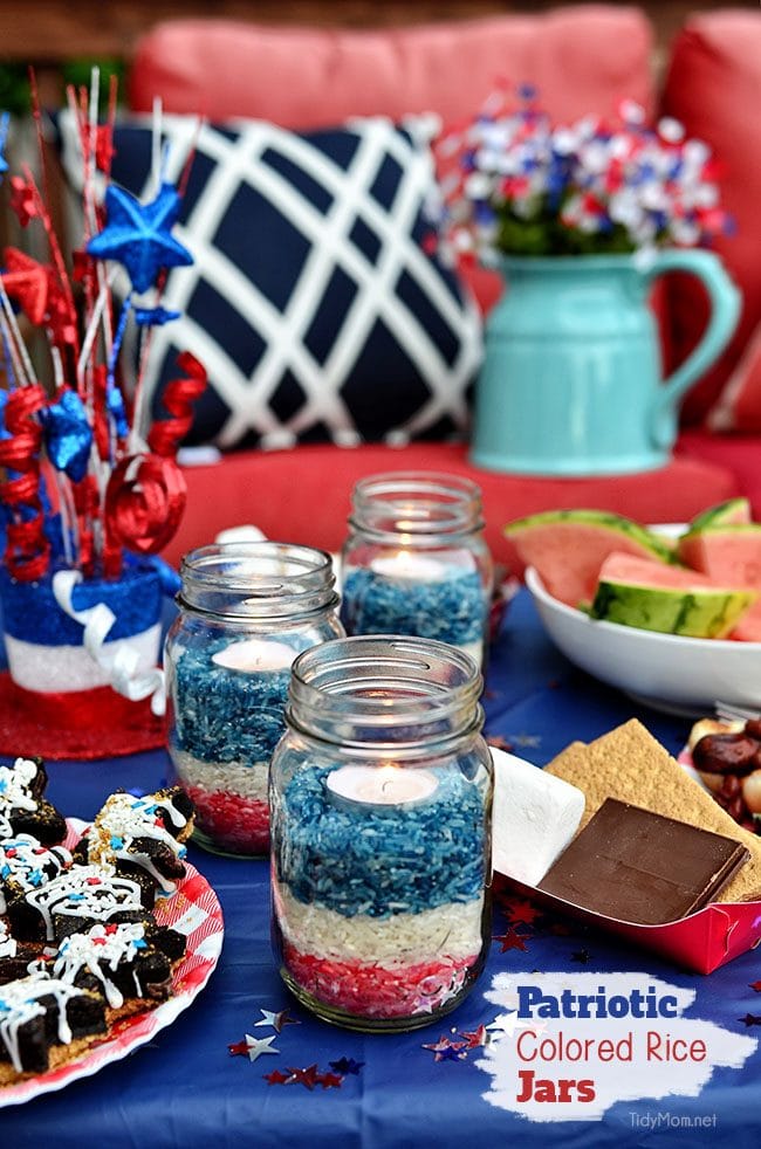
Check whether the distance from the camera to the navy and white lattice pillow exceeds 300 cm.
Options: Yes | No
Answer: No
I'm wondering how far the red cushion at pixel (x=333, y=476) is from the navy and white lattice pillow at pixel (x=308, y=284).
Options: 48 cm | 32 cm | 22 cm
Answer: 22 cm
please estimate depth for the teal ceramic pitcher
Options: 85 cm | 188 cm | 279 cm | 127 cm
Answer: 188 cm
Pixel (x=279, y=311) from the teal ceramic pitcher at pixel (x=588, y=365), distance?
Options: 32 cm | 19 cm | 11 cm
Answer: 32 cm
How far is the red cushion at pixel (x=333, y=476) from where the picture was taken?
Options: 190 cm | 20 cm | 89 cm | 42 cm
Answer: 190 cm
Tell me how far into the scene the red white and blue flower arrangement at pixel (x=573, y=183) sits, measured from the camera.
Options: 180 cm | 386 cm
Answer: 180 cm
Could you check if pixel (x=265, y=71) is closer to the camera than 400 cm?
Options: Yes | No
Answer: Yes
